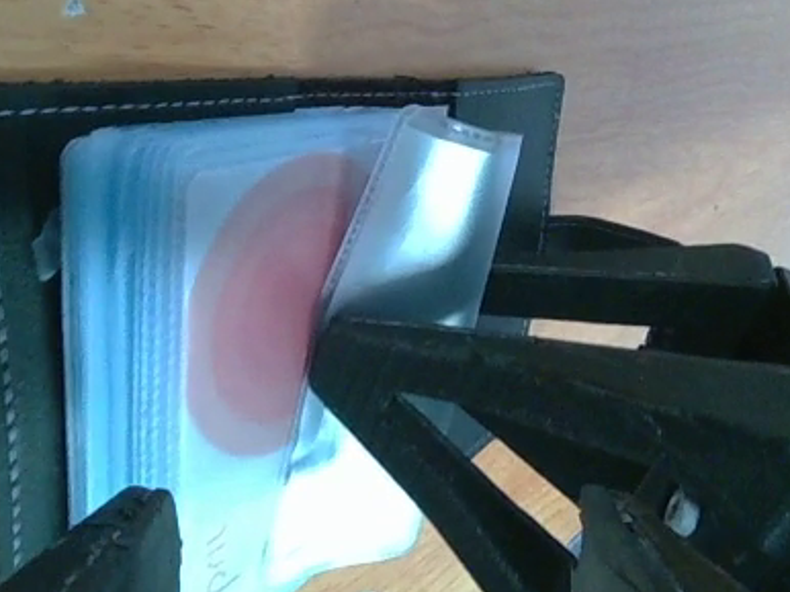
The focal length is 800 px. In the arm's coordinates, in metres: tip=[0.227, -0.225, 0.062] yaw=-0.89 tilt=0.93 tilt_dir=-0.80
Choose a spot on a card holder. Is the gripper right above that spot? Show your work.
Card holder: at (11, 130)
Where the gripper would land: (164, 417)
Error right in the picture ≈ -0.010 m
Error up in the picture ≈ 0.043 m
Picture right, in the arm's axes = (cos(yaw), sin(yaw)) = (cos(-0.89), sin(-0.89)) = (0.629, -0.777)
Picture up, in the arm's axes = (-sin(yaw), cos(yaw)) = (0.777, 0.629)
Move = error right · picture right + error up · picture up = -0.010 · (0.629, -0.777) + 0.043 · (0.777, 0.629) = (0.027, 0.035) m
New position = tip + move = (0.227, -0.225) + (0.027, 0.035) = (0.254, -0.190) m
Distance to move = √(0.027² + 0.035²) = 0.044 m
Lined up (within 0.02 m)? 0.044 ≥ 0.02, so no
